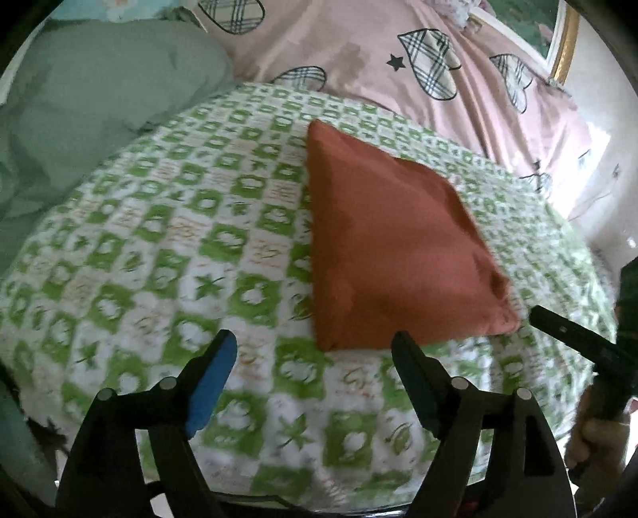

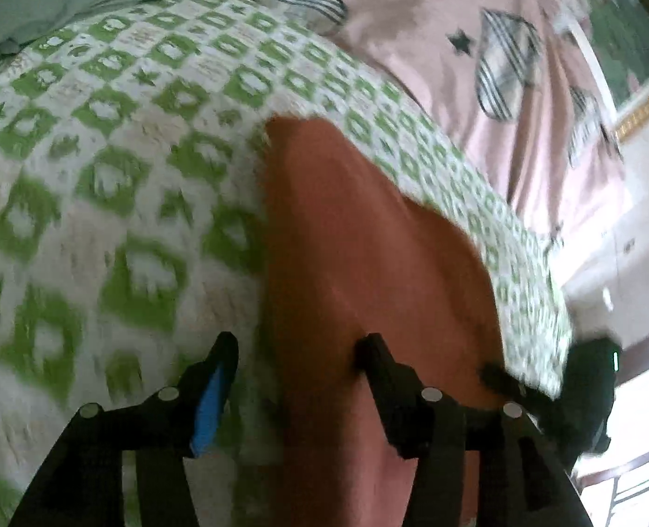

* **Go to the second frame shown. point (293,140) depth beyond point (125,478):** 10.0cm
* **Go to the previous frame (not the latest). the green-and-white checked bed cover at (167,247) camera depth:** 19.4cm
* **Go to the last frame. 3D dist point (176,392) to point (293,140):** 15.7cm
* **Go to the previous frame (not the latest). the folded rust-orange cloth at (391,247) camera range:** 20.8cm
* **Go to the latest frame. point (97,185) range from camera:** 11.4cm
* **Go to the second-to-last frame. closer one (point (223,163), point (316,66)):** point (223,163)
